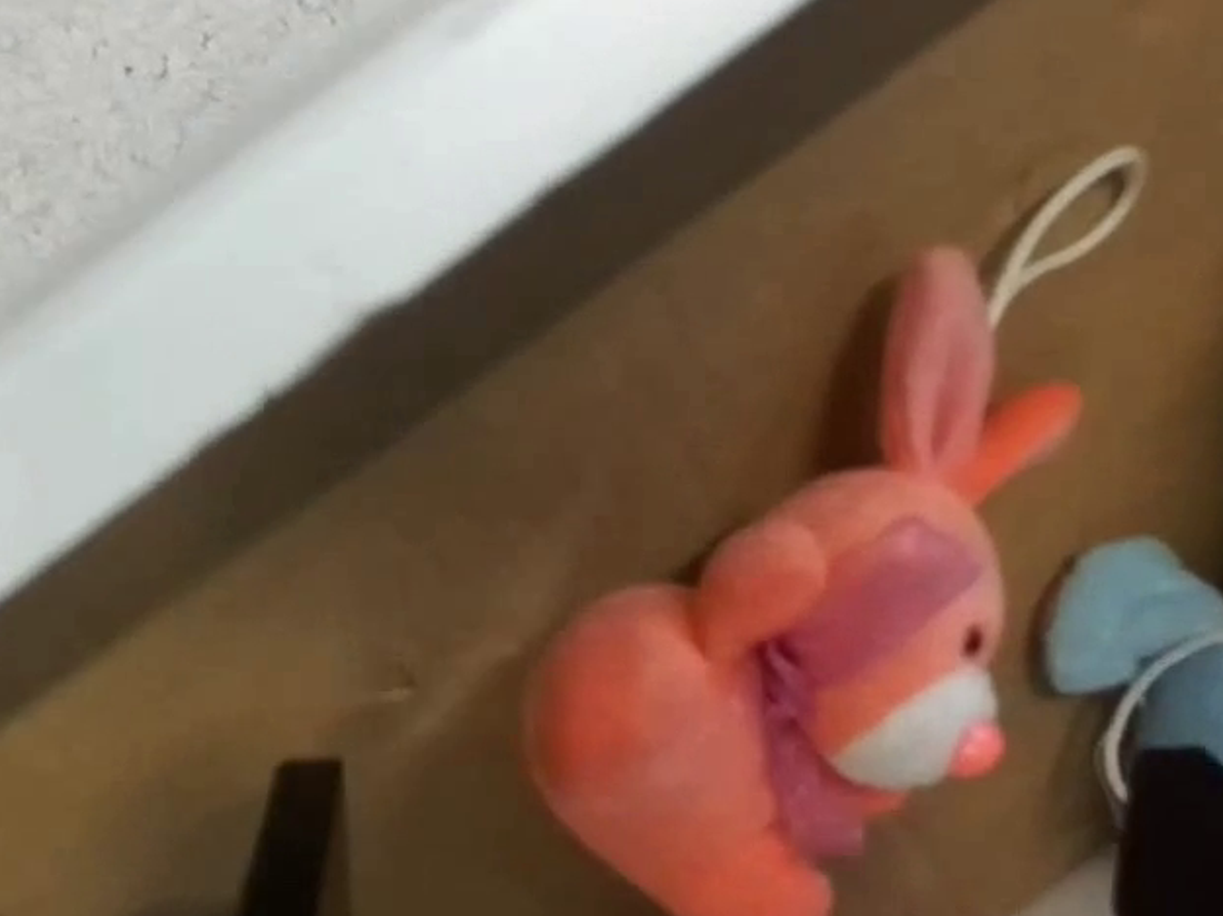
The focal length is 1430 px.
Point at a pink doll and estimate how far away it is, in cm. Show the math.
Position in the image: (764, 698)
Endpoints: (615, 868), (1075, 389)
Span in pixels = sqrt((1075 - 615)^2 + (868 - 389)^2) = 664 px
True span ≈ 8.2 cm
Distance = focal length * true span / span in pixels = 1430 * 8.2 / 664 = 17.7 cm
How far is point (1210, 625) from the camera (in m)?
0.193
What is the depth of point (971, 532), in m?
0.161
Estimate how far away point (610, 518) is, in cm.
17.4
